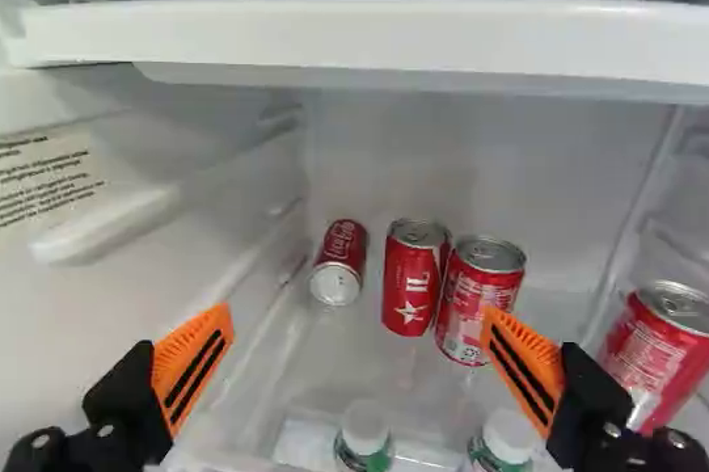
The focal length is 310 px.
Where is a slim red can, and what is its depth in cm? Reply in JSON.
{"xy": [414, 275], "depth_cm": 26.2}
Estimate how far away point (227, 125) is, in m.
0.228
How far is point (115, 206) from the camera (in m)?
0.148
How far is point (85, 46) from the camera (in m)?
0.094
